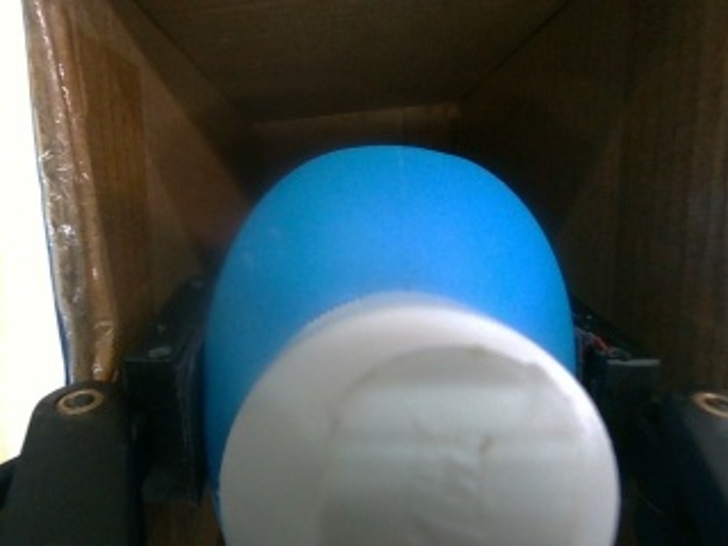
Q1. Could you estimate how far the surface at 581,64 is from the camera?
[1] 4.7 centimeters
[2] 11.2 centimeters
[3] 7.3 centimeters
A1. [2] 11.2 centimeters

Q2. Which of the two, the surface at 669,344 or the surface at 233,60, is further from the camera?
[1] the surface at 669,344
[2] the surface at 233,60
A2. [2] the surface at 233,60

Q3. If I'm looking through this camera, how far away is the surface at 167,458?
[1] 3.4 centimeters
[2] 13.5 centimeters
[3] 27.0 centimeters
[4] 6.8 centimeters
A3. [4] 6.8 centimeters

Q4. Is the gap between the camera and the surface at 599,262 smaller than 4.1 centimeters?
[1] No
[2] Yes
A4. [1] No

